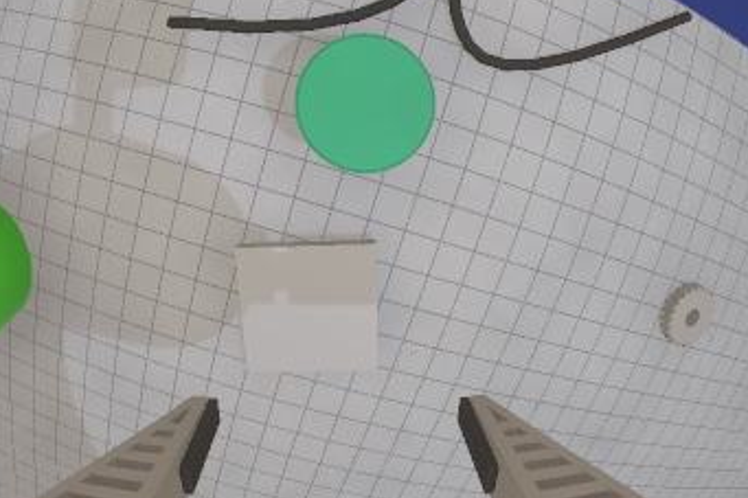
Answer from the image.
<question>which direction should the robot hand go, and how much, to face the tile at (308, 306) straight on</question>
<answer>left by 0.5 inches; up by 0.0 inches</answer>
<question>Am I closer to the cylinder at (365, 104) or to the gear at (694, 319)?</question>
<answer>the cylinder</answer>
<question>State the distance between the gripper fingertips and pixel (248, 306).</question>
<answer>3.3 inches</answer>
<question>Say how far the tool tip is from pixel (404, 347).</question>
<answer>3.6 inches</answer>
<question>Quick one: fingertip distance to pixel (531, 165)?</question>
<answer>5.0 inches</answer>
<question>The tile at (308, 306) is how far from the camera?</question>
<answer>7.8 inches</answer>
